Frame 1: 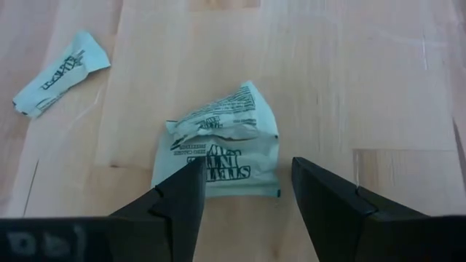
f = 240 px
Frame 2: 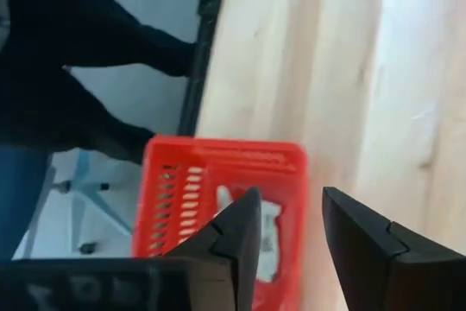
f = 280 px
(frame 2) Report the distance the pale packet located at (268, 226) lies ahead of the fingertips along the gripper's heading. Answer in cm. 7.6
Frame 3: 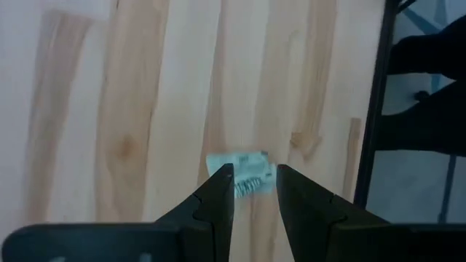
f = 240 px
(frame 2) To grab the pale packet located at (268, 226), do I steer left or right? left
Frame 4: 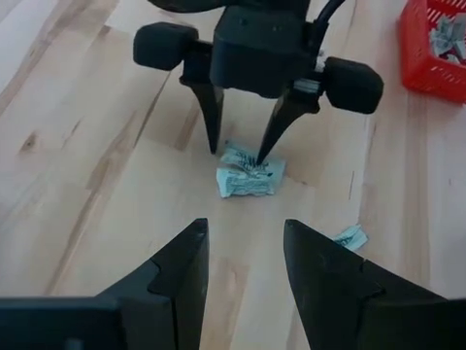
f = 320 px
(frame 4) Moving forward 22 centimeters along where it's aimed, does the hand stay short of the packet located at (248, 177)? No
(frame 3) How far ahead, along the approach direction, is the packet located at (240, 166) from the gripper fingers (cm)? 10.0
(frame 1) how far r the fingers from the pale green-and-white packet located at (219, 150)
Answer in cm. 1.9
